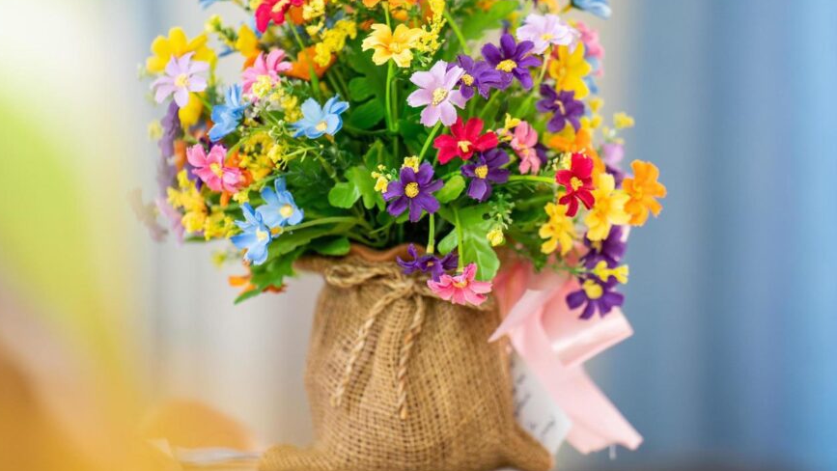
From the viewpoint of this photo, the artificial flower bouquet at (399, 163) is 30.6 in away.
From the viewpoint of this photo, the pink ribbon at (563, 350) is 33.8 in away.
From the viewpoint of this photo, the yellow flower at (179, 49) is 31.1 in away.
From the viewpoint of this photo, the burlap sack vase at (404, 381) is 30.6 in away.
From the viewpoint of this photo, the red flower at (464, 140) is 28.9 in away.
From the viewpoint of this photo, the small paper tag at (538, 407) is 33.4 in away.
